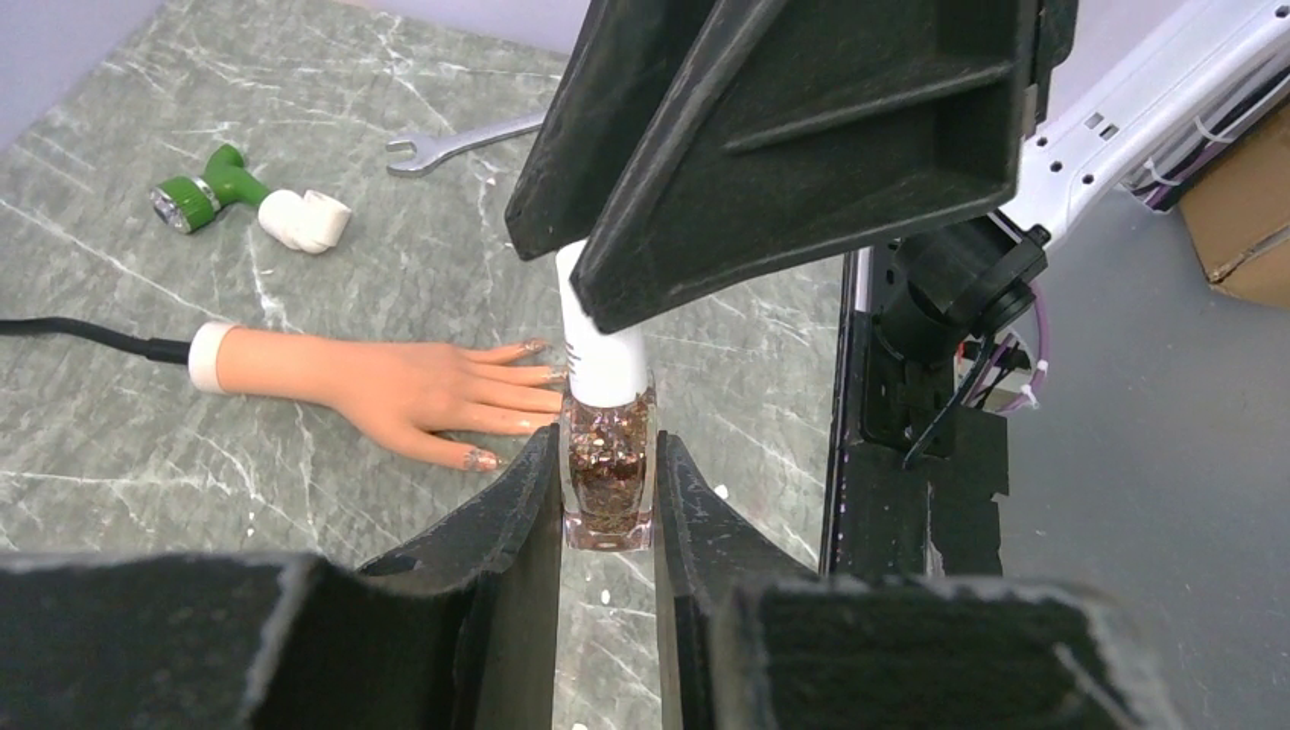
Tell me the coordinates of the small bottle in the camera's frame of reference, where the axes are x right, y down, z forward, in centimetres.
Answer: (-0.7, 1.0, 13.1)
